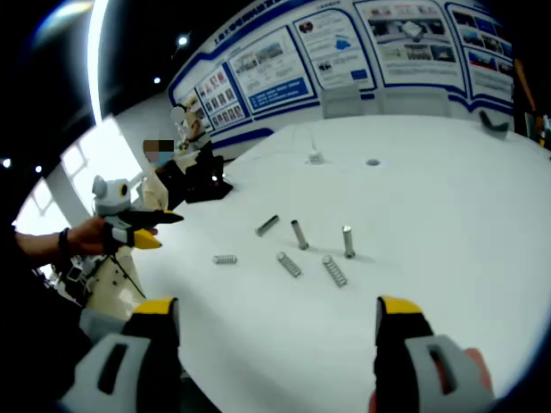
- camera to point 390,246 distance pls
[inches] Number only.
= 9.4
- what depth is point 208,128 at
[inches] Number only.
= 140.1
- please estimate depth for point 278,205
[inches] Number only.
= 17.2
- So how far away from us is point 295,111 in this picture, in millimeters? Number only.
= 2278
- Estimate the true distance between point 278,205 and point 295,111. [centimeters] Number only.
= 225.0
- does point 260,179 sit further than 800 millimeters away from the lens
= nope
